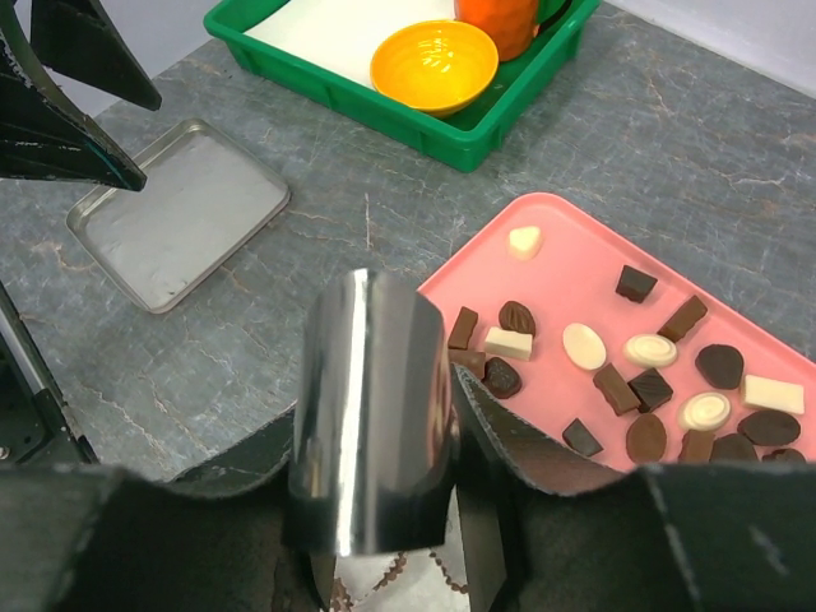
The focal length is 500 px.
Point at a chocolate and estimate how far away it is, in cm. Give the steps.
Position in the image: (721, 364)
Endpoints: (698, 367), (743, 367)
Size in the image = 743 - 698 = 45 px
Real size ≈ 3.0 cm
Depth = focal length · real size / size in the image = 500 · 3.0 / 45 = 33.3 cm
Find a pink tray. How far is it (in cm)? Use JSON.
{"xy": [568, 283], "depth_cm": 41.8}
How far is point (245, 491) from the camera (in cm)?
6.2
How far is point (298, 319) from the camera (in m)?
0.442
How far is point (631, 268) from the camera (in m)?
0.390
